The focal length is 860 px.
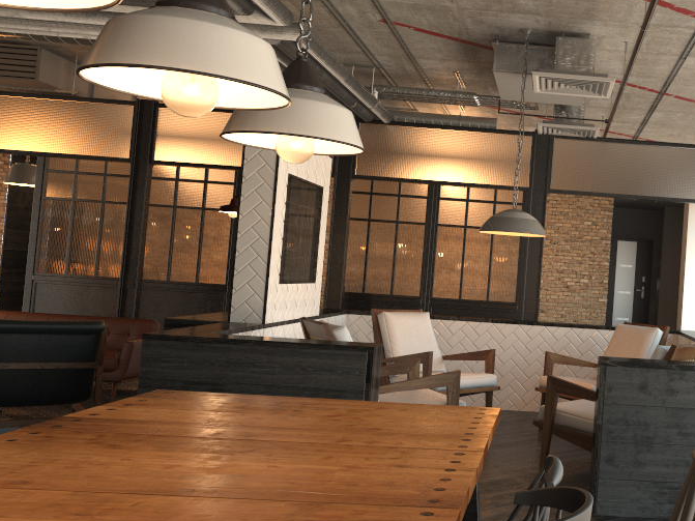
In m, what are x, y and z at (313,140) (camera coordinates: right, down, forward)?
(-0.08, -0.32, 2.42)

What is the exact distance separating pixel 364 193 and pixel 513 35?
3.81 meters

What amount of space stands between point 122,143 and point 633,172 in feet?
16.7

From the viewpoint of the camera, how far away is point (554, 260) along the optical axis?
1325cm

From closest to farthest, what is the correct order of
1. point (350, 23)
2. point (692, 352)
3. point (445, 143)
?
point (692, 352) → point (350, 23) → point (445, 143)

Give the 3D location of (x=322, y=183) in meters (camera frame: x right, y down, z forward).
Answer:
(-0.17, -0.60, 7.16)

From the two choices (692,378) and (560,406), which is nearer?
(692,378)

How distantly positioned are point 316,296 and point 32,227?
15.8 ft

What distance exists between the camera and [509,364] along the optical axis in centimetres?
794

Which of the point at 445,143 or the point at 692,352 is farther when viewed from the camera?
the point at 445,143

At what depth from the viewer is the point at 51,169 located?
1092cm

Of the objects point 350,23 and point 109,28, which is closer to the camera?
point 109,28

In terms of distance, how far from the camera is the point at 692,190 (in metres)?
8.29

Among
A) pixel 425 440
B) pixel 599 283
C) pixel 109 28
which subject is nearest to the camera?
pixel 109 28

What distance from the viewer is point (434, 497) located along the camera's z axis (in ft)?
5.85

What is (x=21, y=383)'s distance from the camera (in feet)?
20.3

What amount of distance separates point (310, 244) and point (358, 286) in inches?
126

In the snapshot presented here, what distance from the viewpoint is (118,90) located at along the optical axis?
6.19 ft

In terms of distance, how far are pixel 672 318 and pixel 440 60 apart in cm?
860

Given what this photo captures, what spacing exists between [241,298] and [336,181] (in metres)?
3.23

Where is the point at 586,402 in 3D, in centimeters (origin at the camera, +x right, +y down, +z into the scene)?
(152, 94, 548)

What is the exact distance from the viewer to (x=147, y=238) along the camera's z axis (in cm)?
1066

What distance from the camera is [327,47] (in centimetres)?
777
